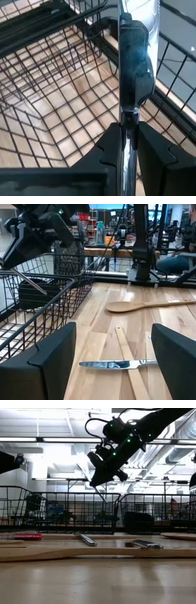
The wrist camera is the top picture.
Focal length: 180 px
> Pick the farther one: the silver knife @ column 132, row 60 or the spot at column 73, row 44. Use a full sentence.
For the silver knife @ column 132, row 60 versus the spot at column 73, row 44, the deeper object is the spot at column 73, row 44.
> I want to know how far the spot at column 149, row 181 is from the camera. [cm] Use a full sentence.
The depth of the spot at column 149, row 181 is 7.3 cm.
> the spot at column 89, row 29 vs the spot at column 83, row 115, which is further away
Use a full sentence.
Between the spot at column 89, row 29 and the spot at column 83, row 115, the greater distance from the camera belongs to the spot at column 89, row 29.
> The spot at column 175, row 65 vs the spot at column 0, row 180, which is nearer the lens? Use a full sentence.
In this photo, of the spot at column 175, row 65 and the spot at column 0, row 180, the one closer to the camera is the spot at column 0, row 180.
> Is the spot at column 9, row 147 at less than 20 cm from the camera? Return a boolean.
false
